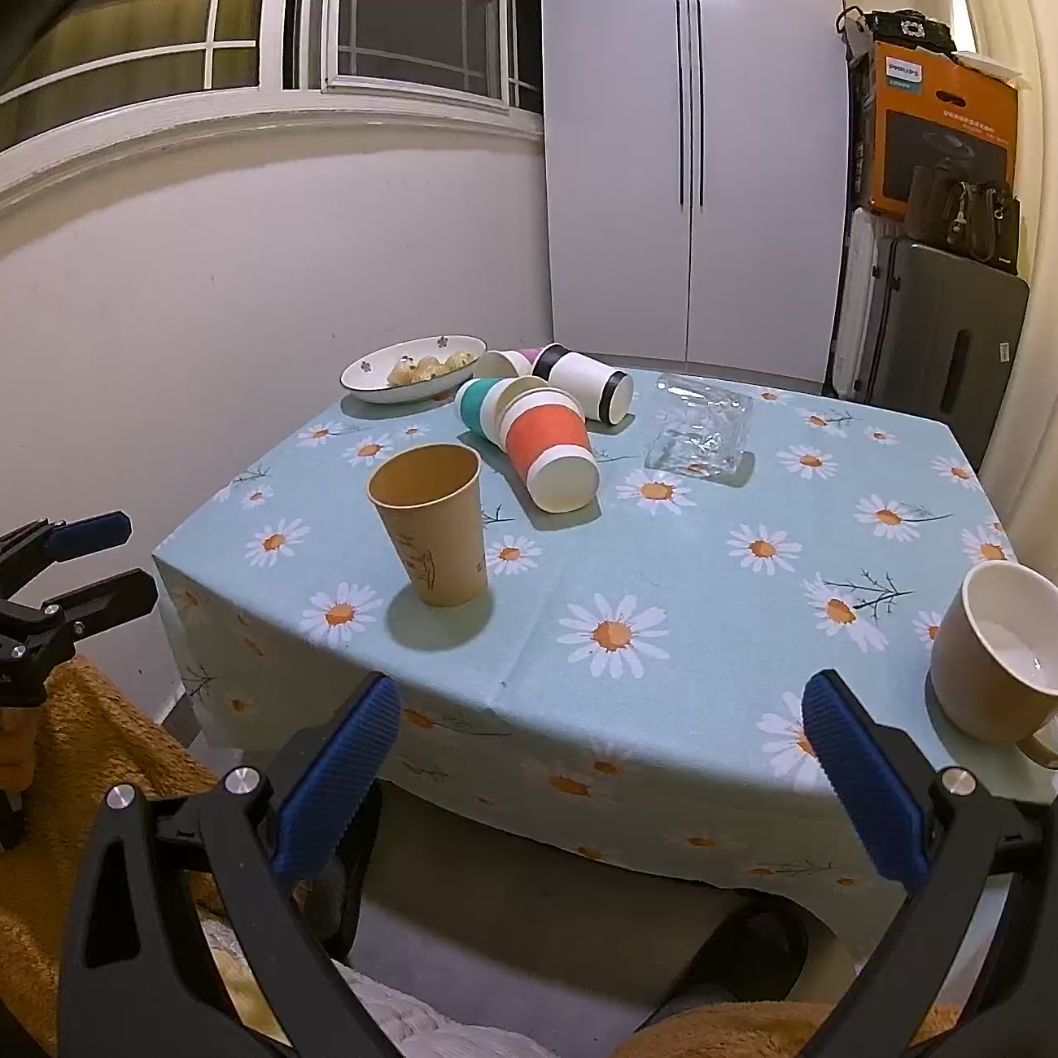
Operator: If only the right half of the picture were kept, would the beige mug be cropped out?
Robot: No.
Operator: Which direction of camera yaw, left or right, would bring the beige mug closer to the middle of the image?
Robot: Right.
